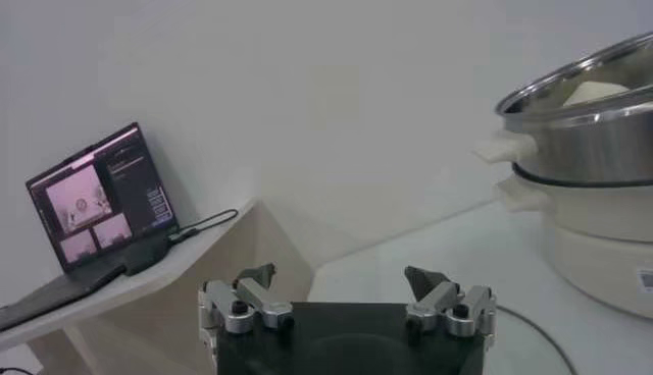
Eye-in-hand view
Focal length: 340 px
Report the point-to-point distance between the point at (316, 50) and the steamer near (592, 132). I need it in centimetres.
51.2 cm.
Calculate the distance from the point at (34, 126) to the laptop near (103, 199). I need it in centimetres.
26.8 cm.
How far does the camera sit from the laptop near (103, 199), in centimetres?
77.5 cm.
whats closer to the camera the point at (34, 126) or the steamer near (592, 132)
The steamer near (592, 132).
